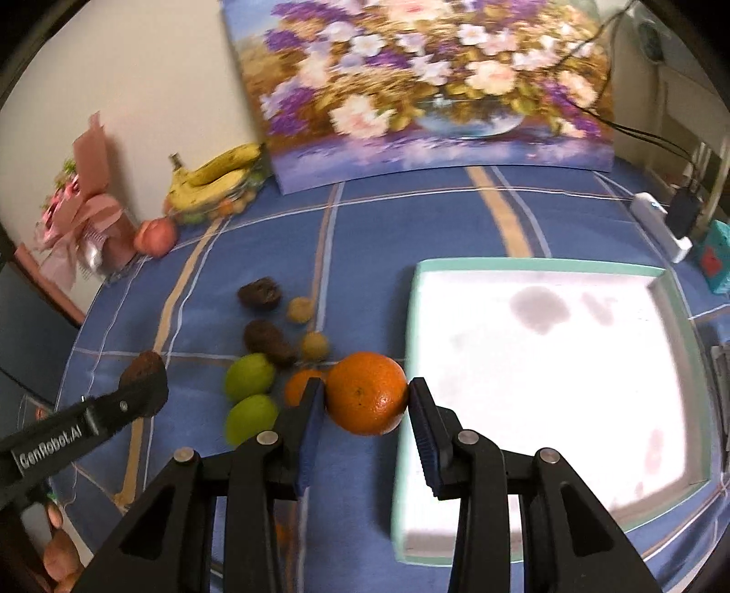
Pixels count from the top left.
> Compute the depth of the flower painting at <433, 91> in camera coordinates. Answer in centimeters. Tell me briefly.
That's 28.5 cm.
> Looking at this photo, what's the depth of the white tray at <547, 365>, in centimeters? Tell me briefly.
Depth: 18.5 cm.
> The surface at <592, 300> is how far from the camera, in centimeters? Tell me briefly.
The depth is 20.2 cm.
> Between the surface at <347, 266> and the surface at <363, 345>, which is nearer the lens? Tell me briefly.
the surface at <363, 345>
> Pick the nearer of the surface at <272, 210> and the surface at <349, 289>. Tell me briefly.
The surface at <349, 289> is in front.
